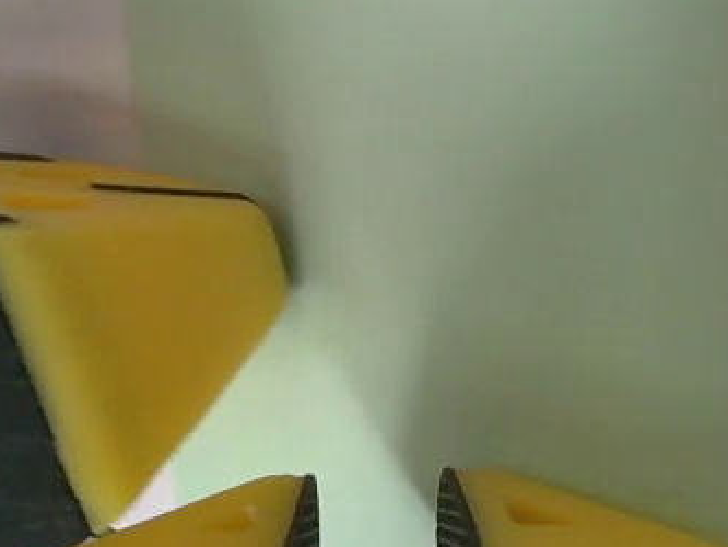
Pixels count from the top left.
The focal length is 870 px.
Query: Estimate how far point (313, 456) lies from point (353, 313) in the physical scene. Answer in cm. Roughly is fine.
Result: 2 cm.
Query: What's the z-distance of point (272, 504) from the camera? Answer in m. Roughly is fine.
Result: 0.08 m.
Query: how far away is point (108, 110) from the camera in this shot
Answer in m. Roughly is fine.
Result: 0.13 m.
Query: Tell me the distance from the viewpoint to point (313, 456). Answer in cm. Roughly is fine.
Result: 12 cm.
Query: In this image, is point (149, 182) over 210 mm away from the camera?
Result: No.
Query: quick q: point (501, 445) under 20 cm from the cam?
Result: Yes.
